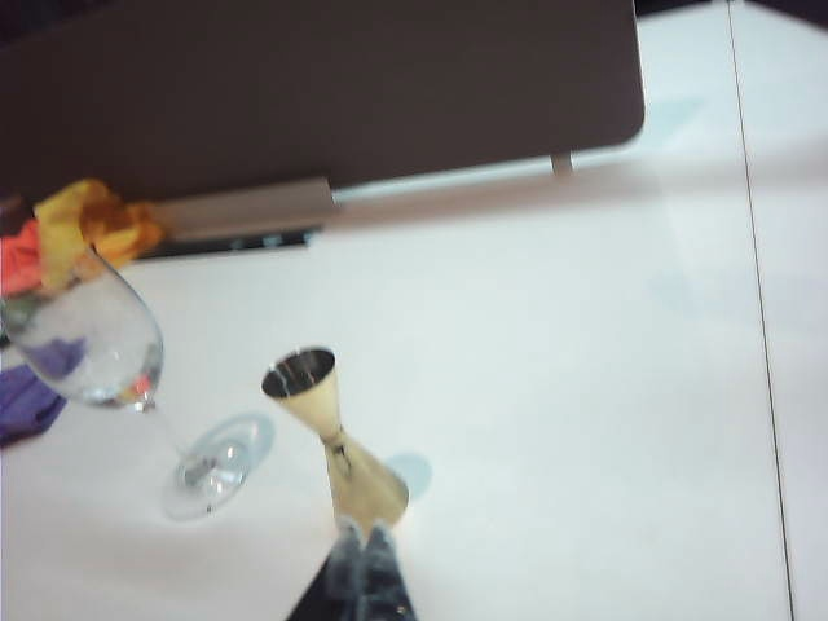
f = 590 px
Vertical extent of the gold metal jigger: 0.118 metres
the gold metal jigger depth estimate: 0.333 metres
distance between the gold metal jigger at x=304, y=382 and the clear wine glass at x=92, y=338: 0.138 metres
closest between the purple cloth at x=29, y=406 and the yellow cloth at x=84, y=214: The purple cloth
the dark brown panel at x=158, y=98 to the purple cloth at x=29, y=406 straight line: 0.461 metres
